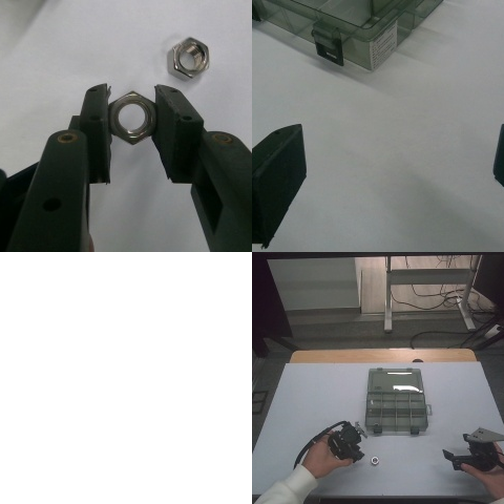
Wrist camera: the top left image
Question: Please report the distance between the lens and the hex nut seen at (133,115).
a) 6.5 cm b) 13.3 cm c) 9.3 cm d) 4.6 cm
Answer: b

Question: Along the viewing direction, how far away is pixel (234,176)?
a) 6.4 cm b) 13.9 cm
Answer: a

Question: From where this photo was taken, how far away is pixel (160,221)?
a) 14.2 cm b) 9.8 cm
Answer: a

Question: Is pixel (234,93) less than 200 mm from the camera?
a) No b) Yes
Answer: b

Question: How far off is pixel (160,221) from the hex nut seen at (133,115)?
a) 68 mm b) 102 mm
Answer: a

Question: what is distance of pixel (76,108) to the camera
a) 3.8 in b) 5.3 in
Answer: b

